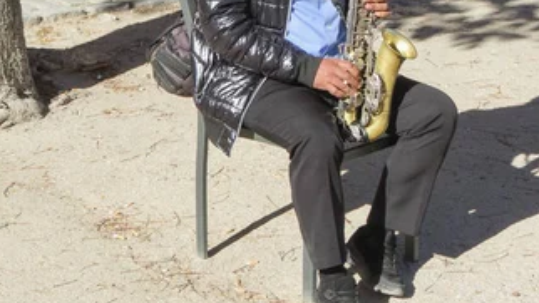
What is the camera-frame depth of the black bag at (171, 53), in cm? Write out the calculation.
Opposite edges: (179, 20), (185, 97)
Actual size across the view ≈ 29.4 cm
Apparent size = √((185 - 179)² + (97 - 20)²) = 77 px
Focal length ≈ 1260 px
Distance from the camera = focal length · actual size / apparent size = 1260 · 29.4 / 77 = 481.1 cm
